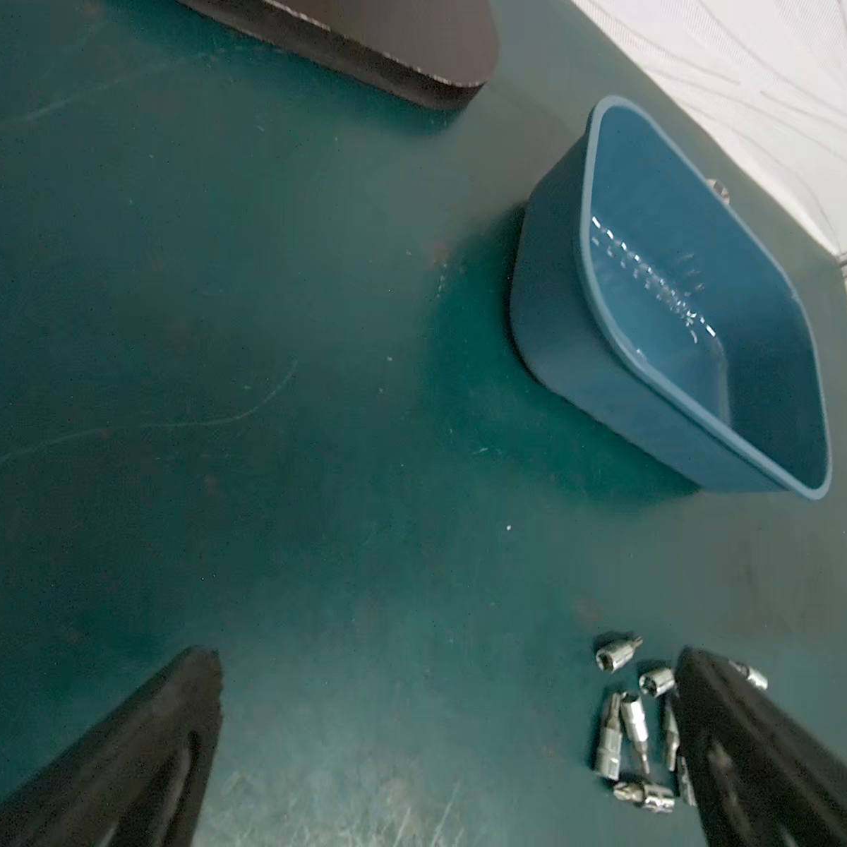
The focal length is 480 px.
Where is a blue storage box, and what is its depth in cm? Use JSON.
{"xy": [661, 327], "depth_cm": 33.6}
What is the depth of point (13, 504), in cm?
12.5
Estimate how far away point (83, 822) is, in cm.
6.0
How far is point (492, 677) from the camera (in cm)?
19.6
